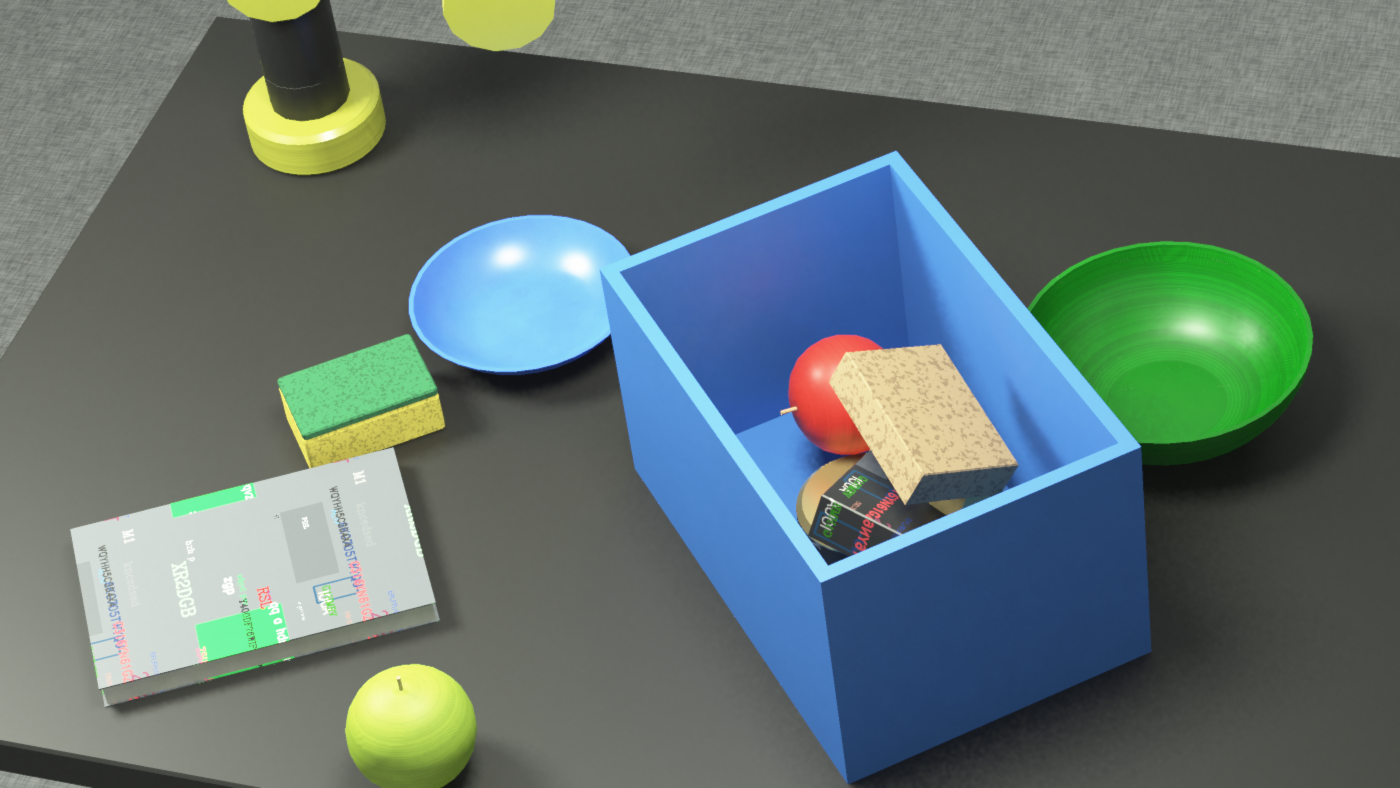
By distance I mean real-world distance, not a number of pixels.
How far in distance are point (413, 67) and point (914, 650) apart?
756 millimetres

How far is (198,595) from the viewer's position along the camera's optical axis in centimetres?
238.6

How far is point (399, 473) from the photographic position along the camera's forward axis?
2443 mm

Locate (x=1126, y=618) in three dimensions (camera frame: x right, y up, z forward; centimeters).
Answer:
(24.7, -13.0, 225.9)

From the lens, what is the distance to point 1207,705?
2.253 meters

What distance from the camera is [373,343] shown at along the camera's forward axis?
2.559m

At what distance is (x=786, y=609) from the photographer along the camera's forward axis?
221.9 centimetres

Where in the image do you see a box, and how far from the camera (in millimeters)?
[923, 424], 2247 millimeters

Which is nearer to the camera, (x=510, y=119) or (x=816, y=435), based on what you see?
(x=816, y=435)

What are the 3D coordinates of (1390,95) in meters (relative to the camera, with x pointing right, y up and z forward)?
(0.706, 0.305, 3.982)

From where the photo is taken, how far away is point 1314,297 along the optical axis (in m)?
2.489

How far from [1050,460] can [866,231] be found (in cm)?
19.9

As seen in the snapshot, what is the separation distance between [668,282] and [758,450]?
14.9cm

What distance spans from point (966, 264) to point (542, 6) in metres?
0.369

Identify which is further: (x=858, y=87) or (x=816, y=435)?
(x=858, y=87)

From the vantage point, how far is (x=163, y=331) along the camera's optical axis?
8.502ft

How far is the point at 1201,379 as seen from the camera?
2441 millimetres

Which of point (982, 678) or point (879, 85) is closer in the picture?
point (982, 678)

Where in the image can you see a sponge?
(361, 402)
